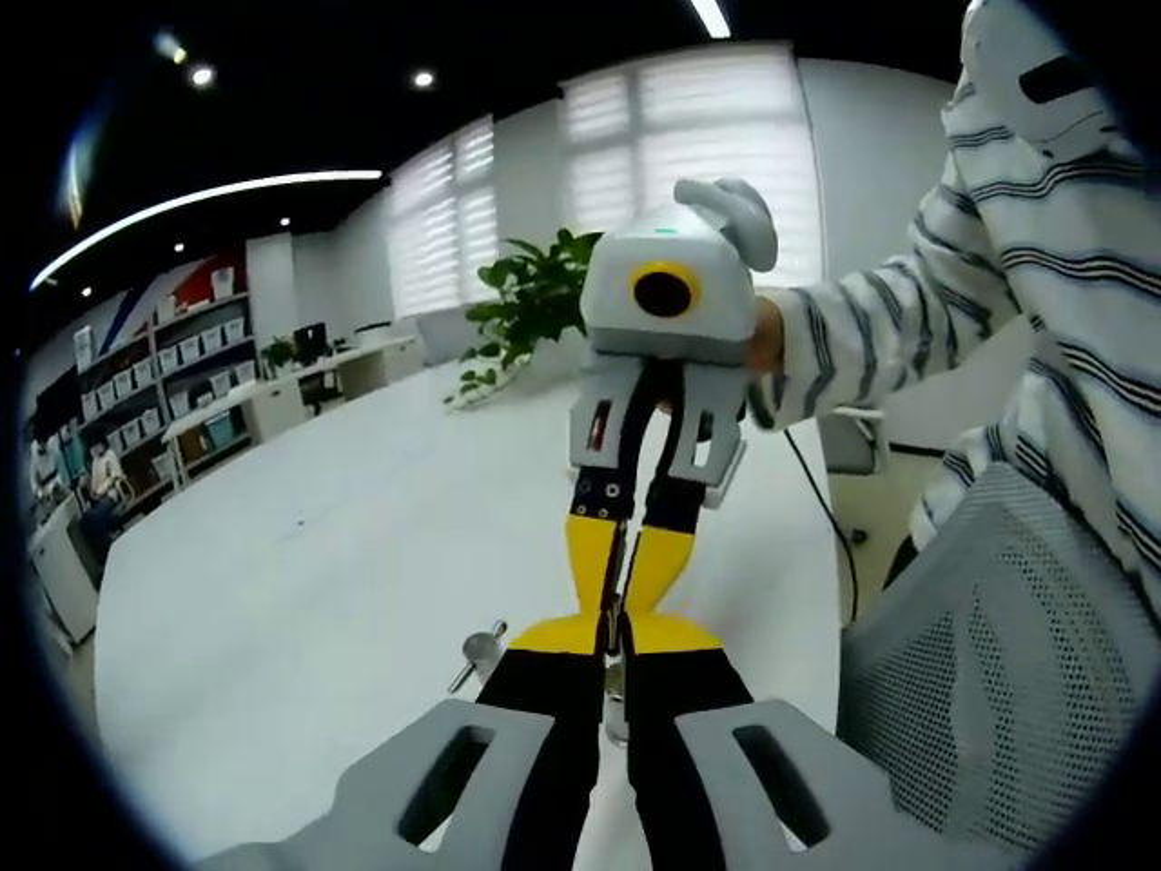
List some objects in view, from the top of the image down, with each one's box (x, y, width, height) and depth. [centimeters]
- white window blind: [388, 118, 111, 200]; 291.5 cm
- green potted plant: [444, 229, 156, 174]; 74.9 cm
- black computer monitor: [294, 323, 34, 42]; 267.0 cm

